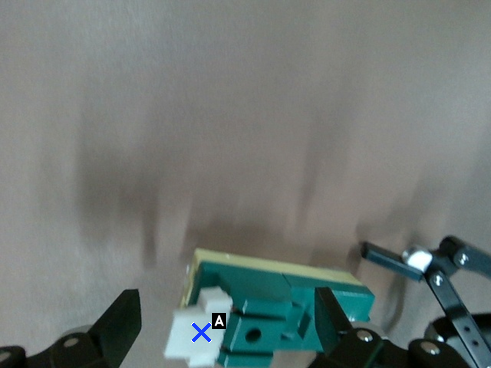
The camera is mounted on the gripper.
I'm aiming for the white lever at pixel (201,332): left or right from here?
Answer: left
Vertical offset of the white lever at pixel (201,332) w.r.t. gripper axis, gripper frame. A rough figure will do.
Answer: down by 8mm
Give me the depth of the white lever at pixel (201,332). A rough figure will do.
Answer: about 142mm
